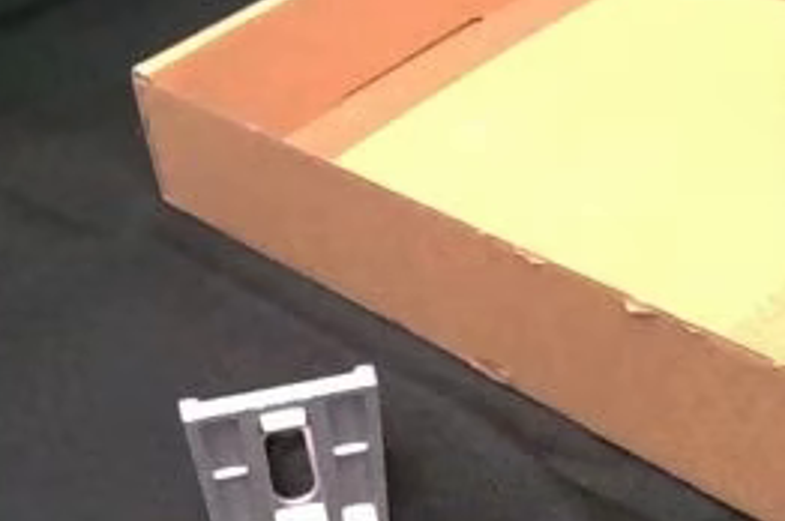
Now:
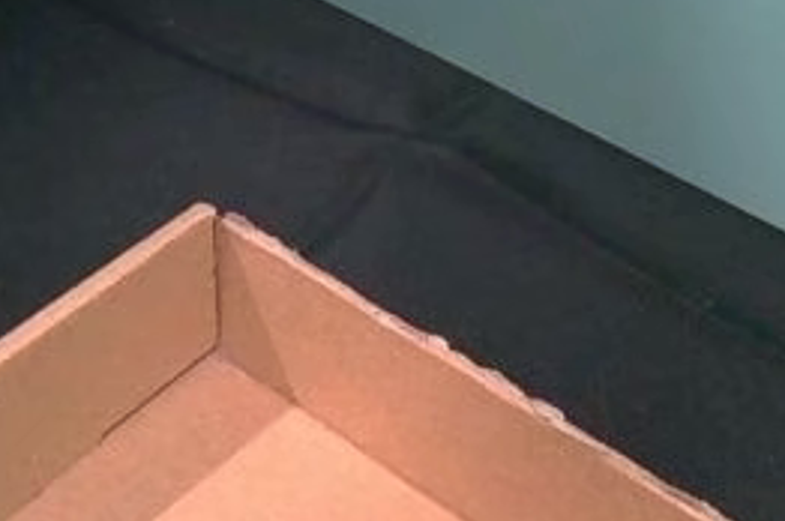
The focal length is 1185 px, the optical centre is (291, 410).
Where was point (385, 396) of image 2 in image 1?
out of view
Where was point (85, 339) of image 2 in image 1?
out of view
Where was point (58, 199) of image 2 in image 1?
out of view
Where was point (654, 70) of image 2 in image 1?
out of view
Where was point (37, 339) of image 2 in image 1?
out of view
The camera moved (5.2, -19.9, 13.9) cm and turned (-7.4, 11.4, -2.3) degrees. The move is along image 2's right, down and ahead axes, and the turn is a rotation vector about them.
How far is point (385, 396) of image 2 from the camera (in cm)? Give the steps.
Match in image 1: out of view, so can't triangulate
Depth: about 23.5 cm
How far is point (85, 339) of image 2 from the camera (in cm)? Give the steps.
Match in image 1: out of view, so can't triangulate
Depth: about 22.5 cm
